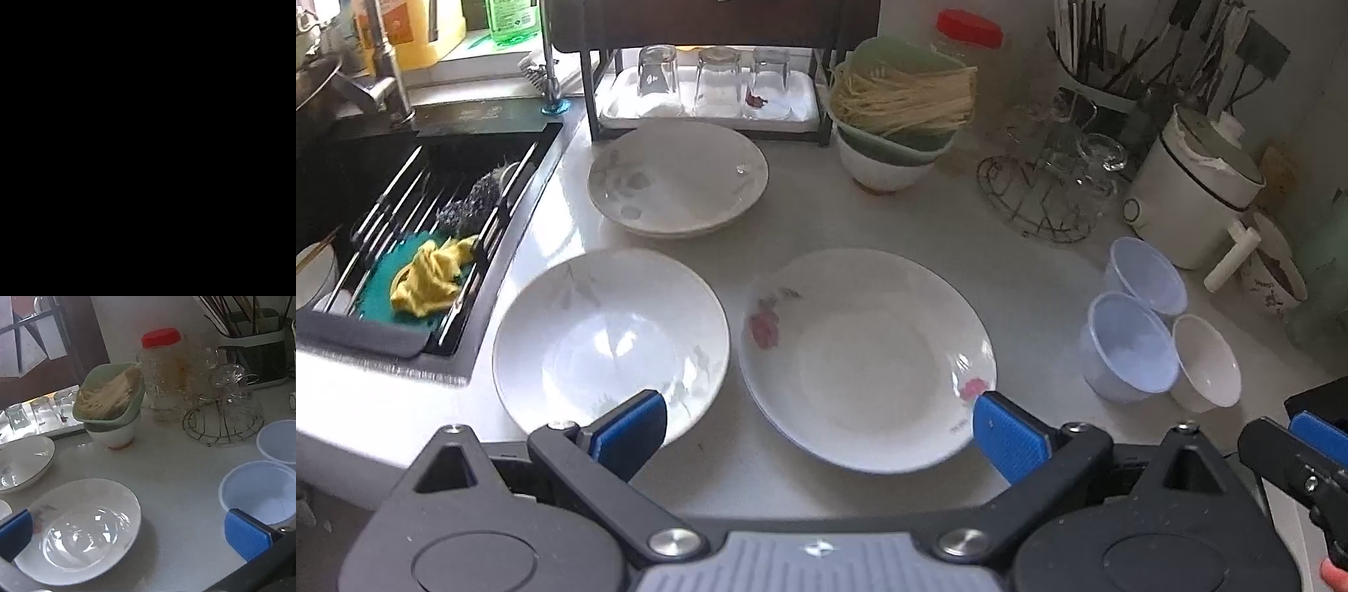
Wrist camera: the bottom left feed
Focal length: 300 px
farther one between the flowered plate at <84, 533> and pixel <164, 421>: pixel <164, 421>
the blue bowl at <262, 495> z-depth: 412 millimetres
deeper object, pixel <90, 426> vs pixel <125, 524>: pixel <90, 426>
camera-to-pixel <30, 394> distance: 669 millimetres
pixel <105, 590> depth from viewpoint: 341 millimetres
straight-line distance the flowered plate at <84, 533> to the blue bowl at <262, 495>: 272 millimetres
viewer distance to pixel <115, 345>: 717 millimetres
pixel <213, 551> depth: 367 millimetres
